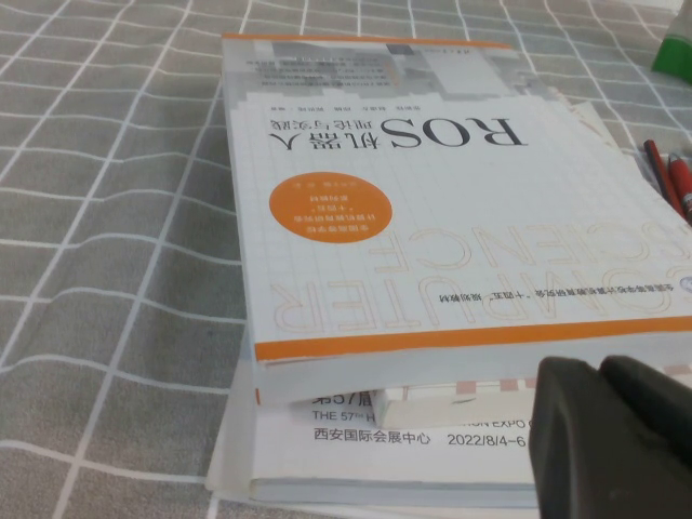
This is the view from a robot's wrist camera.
In this picture, how far from the camera is the book at column 377, row 216? No need to be exact.
28cm
how far point column 162, row 481 from the book at column 377, row 216
No need to be exact.
13cm
Estimate the camera's range to point column 162, row 481. No need to be exact.
23cm
between point column 455, row 437 and point column 629, row 63 which is further from camera
point column 629, row 63
For the log: distance between point column 455, row 437 and point column 574, row 60? No need to be exact.
45cm
Estimate depth: point column 667, row 162. No need to be exact.
45cm
What's the distance from my viewpoint to point column 364, row 437? No need to be exact.
23cm
depth of point column 574, row 60
No need to be exact.
58cm
